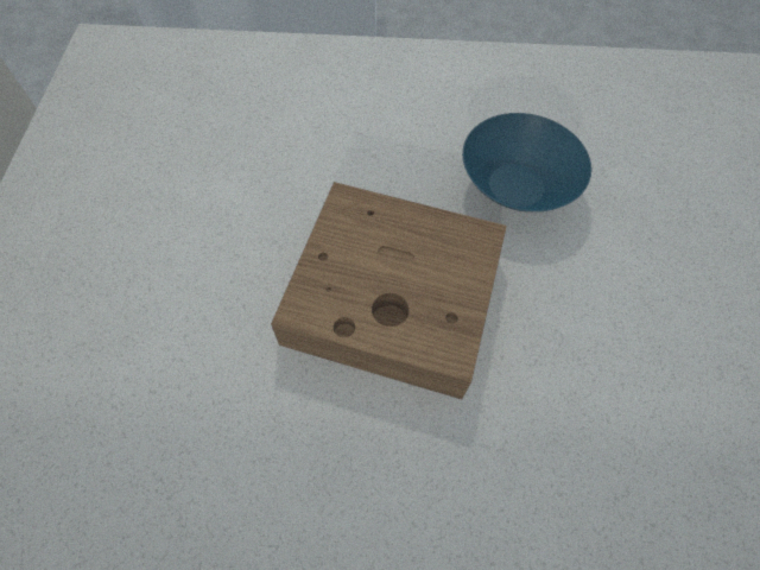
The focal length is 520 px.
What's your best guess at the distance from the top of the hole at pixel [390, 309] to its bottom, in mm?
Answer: 22 mm
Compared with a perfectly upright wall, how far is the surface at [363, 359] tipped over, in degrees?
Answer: 0°
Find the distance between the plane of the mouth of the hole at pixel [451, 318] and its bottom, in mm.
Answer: 6 mm
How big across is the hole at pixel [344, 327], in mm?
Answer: 17 mm
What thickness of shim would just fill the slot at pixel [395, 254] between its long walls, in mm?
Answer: 11 mm
